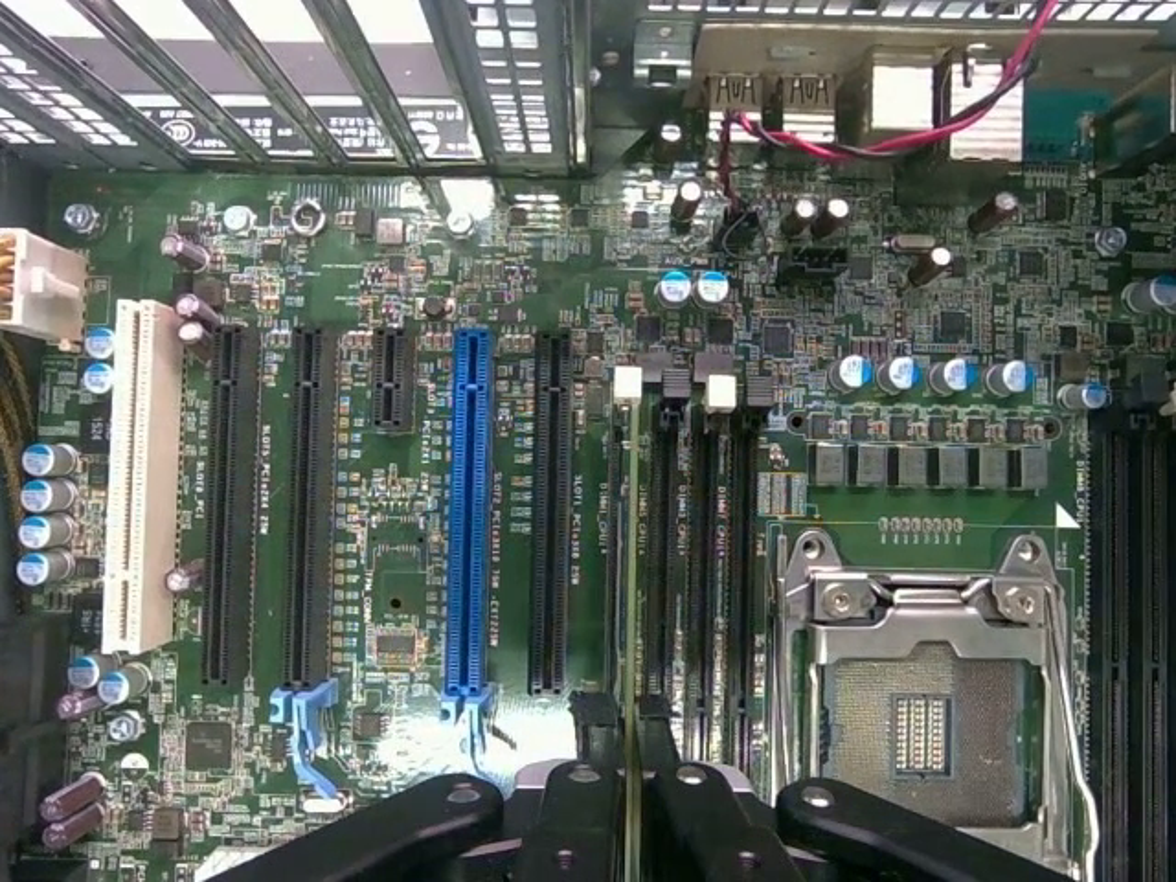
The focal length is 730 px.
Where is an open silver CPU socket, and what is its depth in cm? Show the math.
Position in the image: (928, 717)
Opposite edges: (772, 696), (1071, 704)
Size in pixels = √((1071 - 772)² + (704 - 696)²) = 299 px
True size ≈ 7.5 cm
Depth = focal length × true size / size in pixels = 730 × 7.5 / 299 = 18.3 cm
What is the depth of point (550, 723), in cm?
18.4
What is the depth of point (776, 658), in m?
0.183
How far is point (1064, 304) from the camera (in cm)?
18.8
